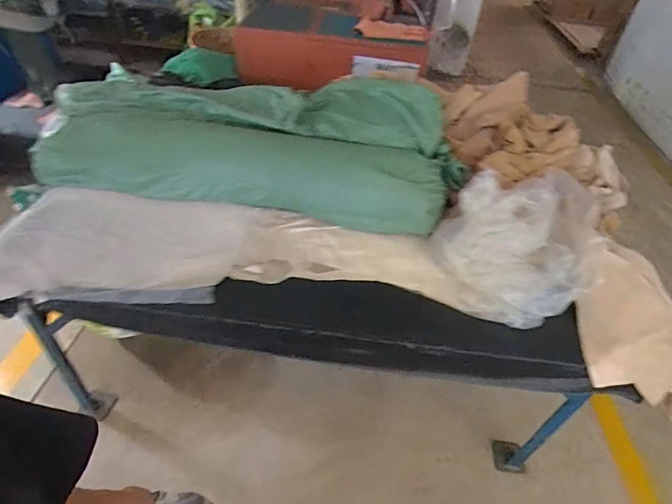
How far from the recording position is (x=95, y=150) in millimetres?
1146

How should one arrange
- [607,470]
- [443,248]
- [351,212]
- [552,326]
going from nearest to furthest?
1. [552,326]
2. [443,248]
3. [351,212]
4. [607,470]

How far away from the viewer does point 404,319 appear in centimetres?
95.7

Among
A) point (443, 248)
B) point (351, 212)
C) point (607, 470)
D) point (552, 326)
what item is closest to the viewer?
point (552, 326)

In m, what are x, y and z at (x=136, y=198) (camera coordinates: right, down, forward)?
(-0.552, -0.147, 1.161)

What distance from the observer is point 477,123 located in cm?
128.7

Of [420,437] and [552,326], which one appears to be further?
[420,437]

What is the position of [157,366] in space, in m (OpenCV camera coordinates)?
(-0.731, 0.469, 1.718)

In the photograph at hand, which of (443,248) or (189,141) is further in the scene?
(189,141)

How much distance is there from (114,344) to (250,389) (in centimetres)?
58.4

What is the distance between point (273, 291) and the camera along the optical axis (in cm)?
102.1

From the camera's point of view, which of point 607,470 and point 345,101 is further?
point 607,470

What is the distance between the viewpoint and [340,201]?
1184mm

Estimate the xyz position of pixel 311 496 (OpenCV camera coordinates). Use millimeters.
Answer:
(-87, 855, 1470)

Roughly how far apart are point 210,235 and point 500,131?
36.47 inches

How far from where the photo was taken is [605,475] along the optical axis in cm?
158.1

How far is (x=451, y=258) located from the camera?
1.04m

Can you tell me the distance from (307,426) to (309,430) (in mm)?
17

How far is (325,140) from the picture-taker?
1.21 metres

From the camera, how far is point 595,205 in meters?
1.10

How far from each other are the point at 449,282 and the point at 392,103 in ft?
1.91

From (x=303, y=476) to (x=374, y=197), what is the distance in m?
1.04

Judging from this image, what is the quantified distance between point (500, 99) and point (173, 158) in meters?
0.96
